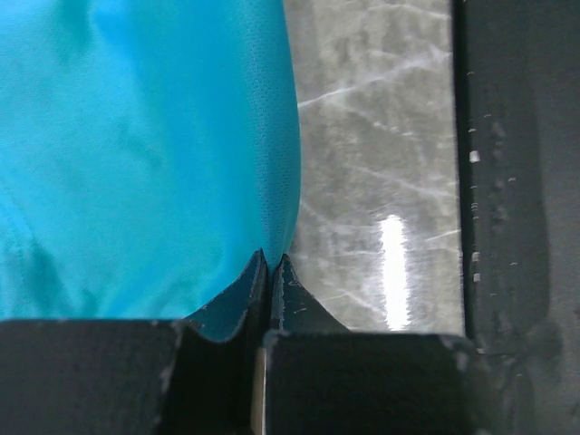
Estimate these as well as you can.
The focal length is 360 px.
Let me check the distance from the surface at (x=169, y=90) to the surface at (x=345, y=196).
Straight line: 10.7 centimetres.
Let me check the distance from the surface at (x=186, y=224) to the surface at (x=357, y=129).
Straight line: 10.4 centimetres.
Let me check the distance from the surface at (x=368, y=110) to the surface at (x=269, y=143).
Straight line: 6.8 centimetres.
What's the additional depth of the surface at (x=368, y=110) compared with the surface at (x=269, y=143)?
That's about 3.8 centimetres.
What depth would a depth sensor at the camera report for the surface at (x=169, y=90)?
Roughly 18.2 centimetres.
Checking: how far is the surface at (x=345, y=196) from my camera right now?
Depth: 18.9 centimetres.
